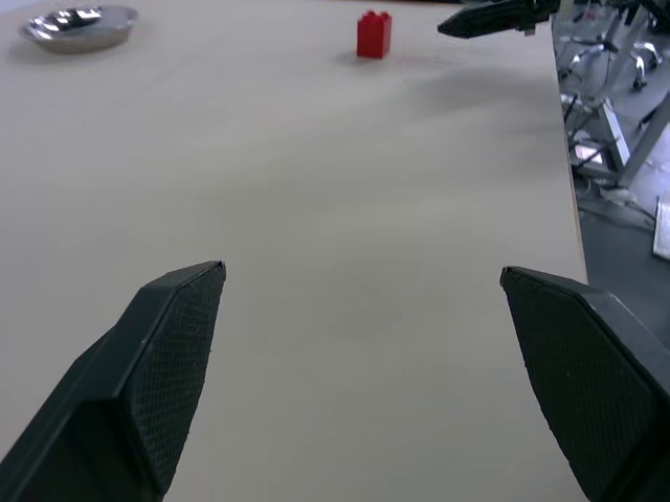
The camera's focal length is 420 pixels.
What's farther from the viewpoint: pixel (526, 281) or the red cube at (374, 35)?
the red cube at (374, 35)

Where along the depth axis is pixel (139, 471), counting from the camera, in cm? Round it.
6 centimeters

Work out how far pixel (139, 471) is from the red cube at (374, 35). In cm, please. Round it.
50 centimeters

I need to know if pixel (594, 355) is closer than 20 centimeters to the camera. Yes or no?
yes

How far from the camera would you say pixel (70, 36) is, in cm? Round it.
54 centimeters

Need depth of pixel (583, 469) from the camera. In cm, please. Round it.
7 centimeters

